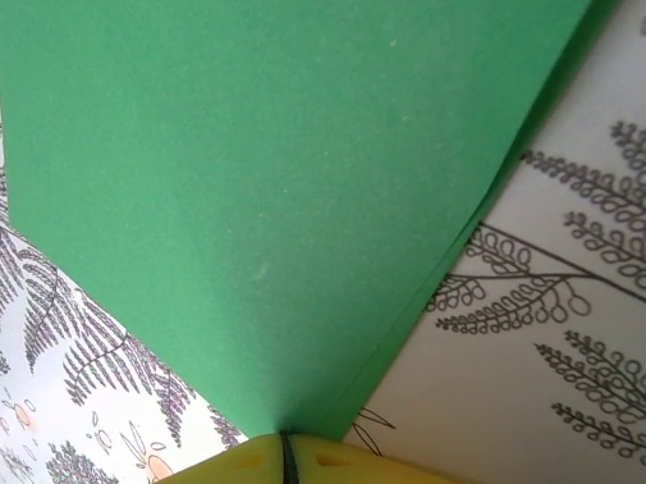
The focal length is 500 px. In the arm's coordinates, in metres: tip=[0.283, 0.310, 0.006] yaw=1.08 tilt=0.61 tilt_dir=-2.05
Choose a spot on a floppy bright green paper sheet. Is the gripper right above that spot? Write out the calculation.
Floppy bright green paper sheet: pixel (260, 147)
Going straight down, the gripper lands at: (294, 456)
Error right in the picture ~ -0.003 m
Error up in the picture ~ 0.057 m
Picture right, in the arm's axes = (cos(yaw), sin(yaw)) = (cos(1.08), sin(1.08)) = (0.471, 0.882)
Picture up, in the arm's axes = (-sin(yaw), cos(yaw)) = (-0.882, 0.471)
Move = error right * picture right + error up * picture up = -0.003 * (0.471, 0.882) + 0.057 * (-0.882, 0.471) = (-0.052, 0.024) m
New position = tip + move = (0.283, 0.310) + (-0.052, 0.024) = (0.231, 0.334) m
Distance to move = sqrt((-0.052)**2 + 0.024**2) = 0.057 m
Lined up (within 0.02 m)? 0.057 >= 0.02, so no
